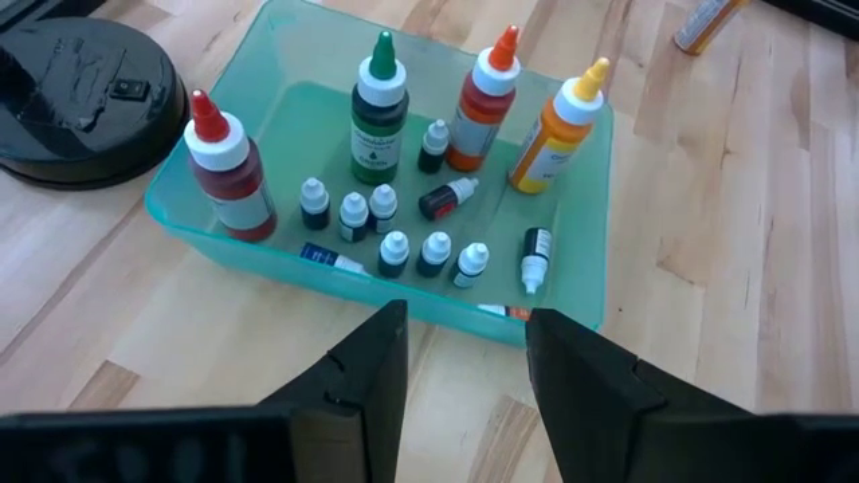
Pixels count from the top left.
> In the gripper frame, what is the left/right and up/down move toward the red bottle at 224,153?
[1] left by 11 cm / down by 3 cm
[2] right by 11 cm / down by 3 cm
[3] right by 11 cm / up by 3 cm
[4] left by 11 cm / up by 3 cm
4
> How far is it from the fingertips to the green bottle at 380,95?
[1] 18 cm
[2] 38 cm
1
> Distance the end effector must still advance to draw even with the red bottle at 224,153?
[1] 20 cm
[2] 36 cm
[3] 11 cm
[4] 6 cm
3
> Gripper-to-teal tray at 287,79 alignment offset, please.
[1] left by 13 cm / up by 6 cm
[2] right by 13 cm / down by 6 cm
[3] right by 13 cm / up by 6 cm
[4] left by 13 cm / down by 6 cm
1
